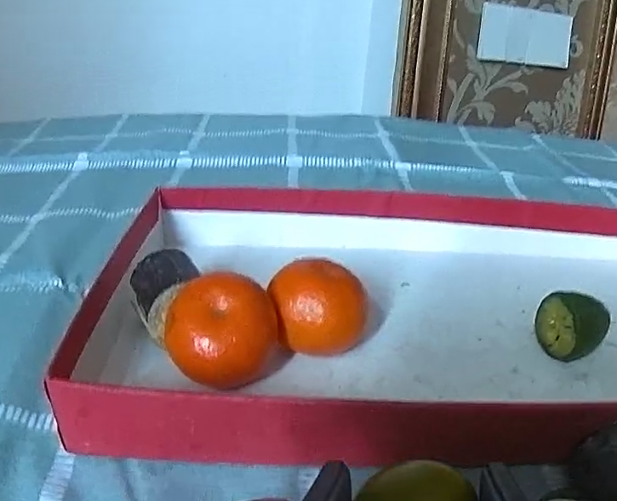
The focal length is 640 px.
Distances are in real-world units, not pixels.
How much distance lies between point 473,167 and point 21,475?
445 millimetres

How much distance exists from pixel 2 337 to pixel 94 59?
0.639m

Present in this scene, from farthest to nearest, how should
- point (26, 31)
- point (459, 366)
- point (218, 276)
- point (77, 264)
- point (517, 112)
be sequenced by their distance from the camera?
point (517, 112), point (26, 31), point (77, 264), point (459, 366), point (218, 276)

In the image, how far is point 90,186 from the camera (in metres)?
0.459

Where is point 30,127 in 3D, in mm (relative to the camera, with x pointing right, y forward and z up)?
(-298, 621, 135)

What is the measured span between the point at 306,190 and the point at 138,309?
0.123m

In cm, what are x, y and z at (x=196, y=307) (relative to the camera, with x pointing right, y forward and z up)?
(-4.2, 23.1, -2.0)

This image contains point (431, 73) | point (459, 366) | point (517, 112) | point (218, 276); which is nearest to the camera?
point (218, 276)

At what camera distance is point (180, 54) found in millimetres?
850

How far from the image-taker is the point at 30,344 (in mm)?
270

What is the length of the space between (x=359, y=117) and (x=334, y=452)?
503 mm

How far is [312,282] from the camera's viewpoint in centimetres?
25.3

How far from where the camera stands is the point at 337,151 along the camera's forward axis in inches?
21.55

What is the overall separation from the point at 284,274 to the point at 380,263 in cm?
10.1

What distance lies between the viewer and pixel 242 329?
0.754 ft

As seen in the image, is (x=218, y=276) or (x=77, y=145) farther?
(x=77, y=145)

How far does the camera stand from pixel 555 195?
19.07 inches

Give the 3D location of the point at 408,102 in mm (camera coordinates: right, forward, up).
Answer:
(135, 873, 211)

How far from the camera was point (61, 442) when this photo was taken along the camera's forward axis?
0.209m

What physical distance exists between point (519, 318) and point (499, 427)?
0.398ft

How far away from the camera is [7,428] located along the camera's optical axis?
0.716ft

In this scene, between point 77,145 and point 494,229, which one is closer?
point 494,229

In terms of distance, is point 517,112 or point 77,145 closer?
point 77,145
